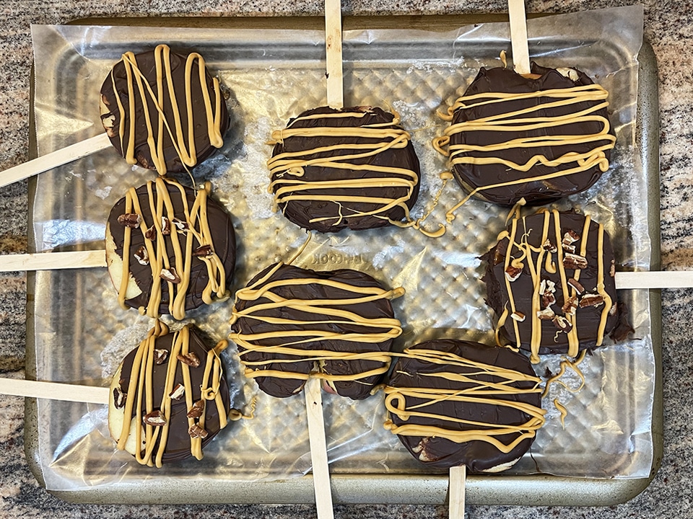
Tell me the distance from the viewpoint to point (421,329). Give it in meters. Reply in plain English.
Point (421,329) lies at roughly 0.411 meters from the camera.

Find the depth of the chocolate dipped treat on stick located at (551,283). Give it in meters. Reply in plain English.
In this image, the depth of the chocolate dipped treat on stick located at (551,283) is roughly 0.383 meters.

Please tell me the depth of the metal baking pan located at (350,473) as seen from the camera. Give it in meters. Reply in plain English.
The estimated depth of the metal baking pan located at (350,473) from the camera is 0.405 meters.

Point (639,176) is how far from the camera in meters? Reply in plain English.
The picture puts point (639,176) at a depth of 0.402 meters.

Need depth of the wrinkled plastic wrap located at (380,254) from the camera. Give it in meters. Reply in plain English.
The distance from the camera to the wrinkled plastic wrap located at (380,254) is 0.414 meters.

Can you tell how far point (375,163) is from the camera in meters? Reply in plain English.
The picture puts point (375,163) at a depth of 0.386 meters.

